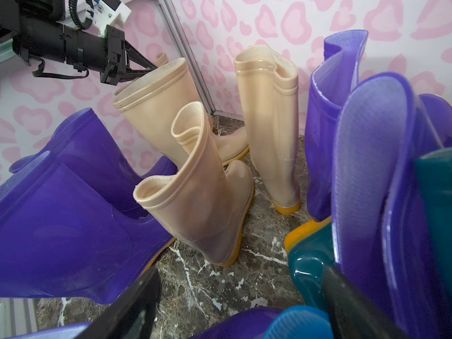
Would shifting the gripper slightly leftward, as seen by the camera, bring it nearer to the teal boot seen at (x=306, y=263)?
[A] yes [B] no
B
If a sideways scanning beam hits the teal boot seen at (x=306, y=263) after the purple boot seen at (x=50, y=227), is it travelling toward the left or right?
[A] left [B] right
B
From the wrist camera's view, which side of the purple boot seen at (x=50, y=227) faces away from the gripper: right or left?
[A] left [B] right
A
